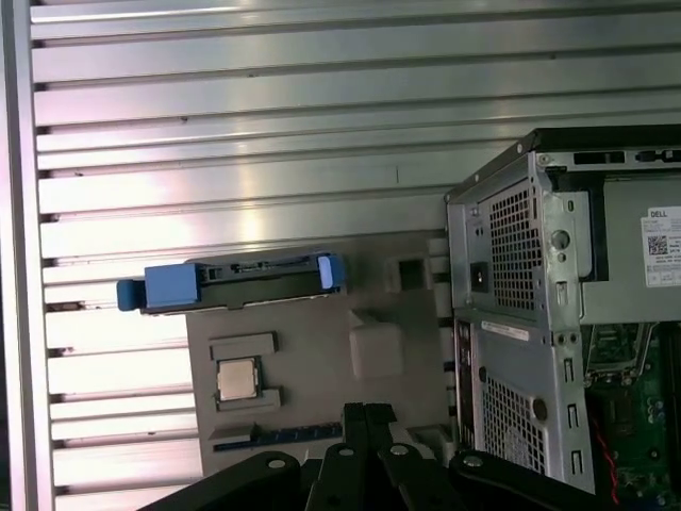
8 centimetres wide hole, the small silver chip at 237,375 pass or not
yes

Depth estimate for the small silver chip at 237,375, please. Roughly is fine. Say it as you would aloud.
thirty-six centimetres

